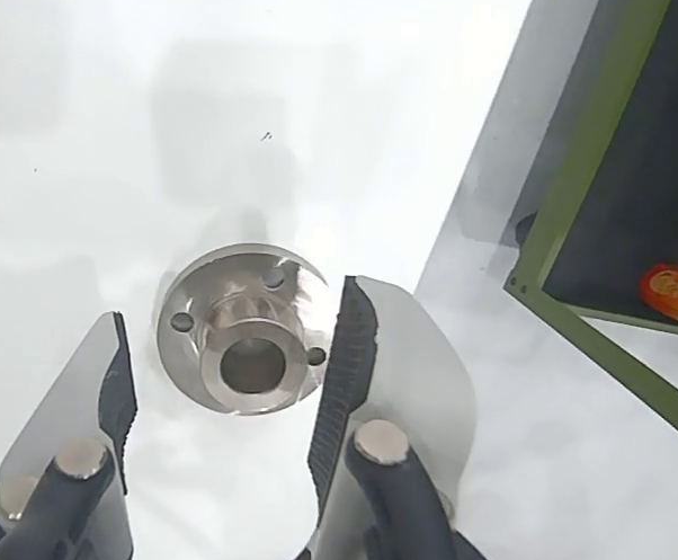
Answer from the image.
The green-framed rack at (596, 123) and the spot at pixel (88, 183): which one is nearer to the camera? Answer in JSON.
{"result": "spot at pixel (88, 183)"}
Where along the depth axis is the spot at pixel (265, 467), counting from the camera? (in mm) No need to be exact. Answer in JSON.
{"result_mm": 187}
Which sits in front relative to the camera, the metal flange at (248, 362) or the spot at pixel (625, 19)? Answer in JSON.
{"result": "metal flange at (248, 362)"}
